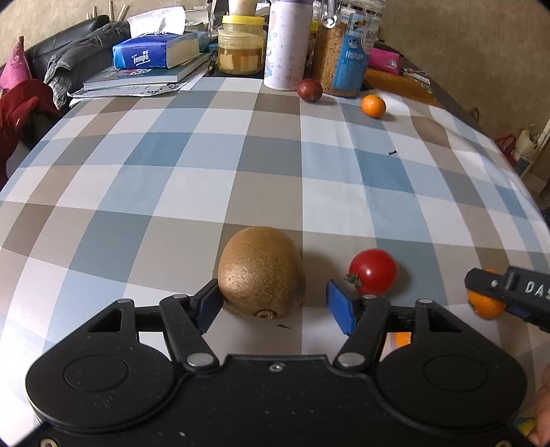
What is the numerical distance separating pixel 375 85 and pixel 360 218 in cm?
33.8

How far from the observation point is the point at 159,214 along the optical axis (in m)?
0.20

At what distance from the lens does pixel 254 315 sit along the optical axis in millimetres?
129

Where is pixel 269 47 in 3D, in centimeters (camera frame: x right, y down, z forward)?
(-1.2, -26.7, 32.3)

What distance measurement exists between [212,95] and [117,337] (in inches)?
14.45

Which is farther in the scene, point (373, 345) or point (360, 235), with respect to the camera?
point (360, 235)

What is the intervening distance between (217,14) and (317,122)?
52.4 cm

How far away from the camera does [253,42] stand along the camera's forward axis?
0.35 meters

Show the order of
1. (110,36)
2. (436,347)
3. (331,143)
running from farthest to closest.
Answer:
1. (110,36)
2. (331,143)
3. (436,347)

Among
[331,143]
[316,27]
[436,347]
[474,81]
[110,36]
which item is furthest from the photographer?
[474,81]

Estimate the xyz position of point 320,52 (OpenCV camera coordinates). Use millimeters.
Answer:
(69, -268, 333)

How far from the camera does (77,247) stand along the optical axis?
17.0 centimetres

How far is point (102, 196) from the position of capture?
20.6cm

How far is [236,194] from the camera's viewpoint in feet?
0.73

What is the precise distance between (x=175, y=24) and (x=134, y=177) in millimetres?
352

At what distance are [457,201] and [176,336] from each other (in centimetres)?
31.4

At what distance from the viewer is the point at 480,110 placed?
1279 millimetres

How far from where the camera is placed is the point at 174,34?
13.84 inches

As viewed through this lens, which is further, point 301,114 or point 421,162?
point 301,114

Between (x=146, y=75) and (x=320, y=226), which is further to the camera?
(x=146, y=75)

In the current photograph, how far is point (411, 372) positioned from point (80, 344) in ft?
0.30

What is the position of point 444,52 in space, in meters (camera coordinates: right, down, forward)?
(1.028, -1.055, 1.052)

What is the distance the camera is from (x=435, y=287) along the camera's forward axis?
0.594 ft
